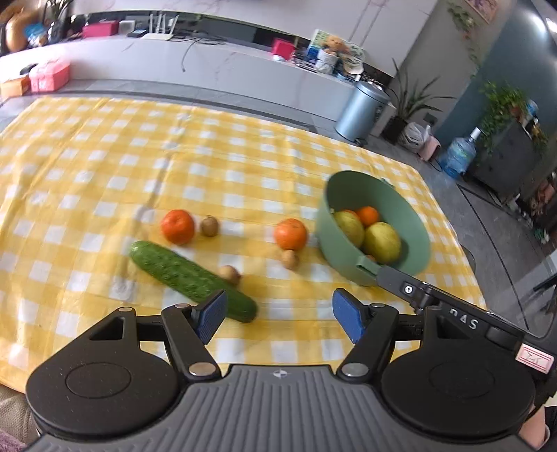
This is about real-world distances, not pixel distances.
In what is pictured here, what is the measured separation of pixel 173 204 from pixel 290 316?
0.218 meters

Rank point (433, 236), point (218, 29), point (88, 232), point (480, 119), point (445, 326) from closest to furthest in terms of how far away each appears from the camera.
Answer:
point (445, 326)
point (88, 232)
point (433, 236)
point (218, 29)
point (480, 119)

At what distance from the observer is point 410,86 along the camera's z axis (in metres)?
1.728

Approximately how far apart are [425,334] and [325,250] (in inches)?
10.92

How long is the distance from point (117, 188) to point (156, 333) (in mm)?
318

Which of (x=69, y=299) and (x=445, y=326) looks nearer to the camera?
(x=445, y=326)

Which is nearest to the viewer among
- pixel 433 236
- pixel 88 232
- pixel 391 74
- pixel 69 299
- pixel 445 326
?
pixel 445 326

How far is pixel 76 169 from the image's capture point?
1.025ft

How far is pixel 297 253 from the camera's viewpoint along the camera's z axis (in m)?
0.360

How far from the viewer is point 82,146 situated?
34.4 cm

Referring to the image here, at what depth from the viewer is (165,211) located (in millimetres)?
330

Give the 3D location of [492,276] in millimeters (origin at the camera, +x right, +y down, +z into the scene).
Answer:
(1460, 304, 1318)

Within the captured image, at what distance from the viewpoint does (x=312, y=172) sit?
498 millimetres

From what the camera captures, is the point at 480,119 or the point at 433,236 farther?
the point at 480,119

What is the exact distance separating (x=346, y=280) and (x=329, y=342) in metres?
0.100

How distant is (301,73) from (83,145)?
150.3 cm

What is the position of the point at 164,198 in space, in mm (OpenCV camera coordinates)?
(-164, -48, 343)

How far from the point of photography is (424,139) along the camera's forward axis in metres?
1.881

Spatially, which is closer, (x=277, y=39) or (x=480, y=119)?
(x=277, y=39)

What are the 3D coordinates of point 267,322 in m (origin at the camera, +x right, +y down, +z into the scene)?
(-0.014, 0.103, 0.284)

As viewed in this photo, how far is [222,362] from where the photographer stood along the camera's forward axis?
238 millimetres

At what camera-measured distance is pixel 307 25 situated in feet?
4.498

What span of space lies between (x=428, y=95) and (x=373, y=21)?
2.501 ft
